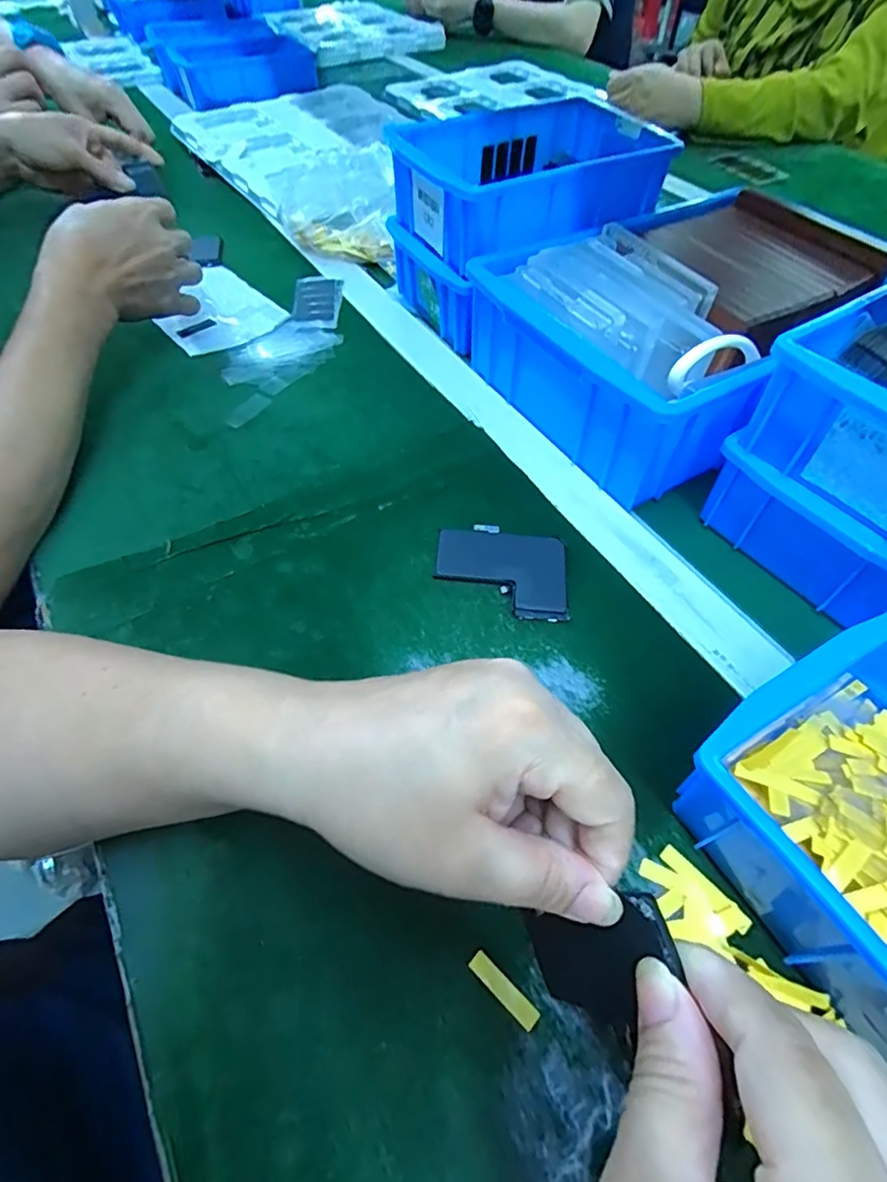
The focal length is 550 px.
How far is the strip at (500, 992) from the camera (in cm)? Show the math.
Opposite edges: (473, 956), (536, 1025)
Real size: about 3.5 cm
Size in the image = sqrt((536 - 473)^2 + (1025 - 956)^2) = 93 px
Depth = focal length * real size / size in the image = 550 * 3.5 / 93 = 20.7 cm
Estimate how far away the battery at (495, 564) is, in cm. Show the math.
Opposite edges: (435, 561), (566, 583)
Real size: about 7.8 cm
Size in the image = sqrt((566 - 435)^2 + (583 - 561)^2) = 133 px
Depth = focal length * real size / size in the image = 550 * 7.8 / 133 = 32.3 cm
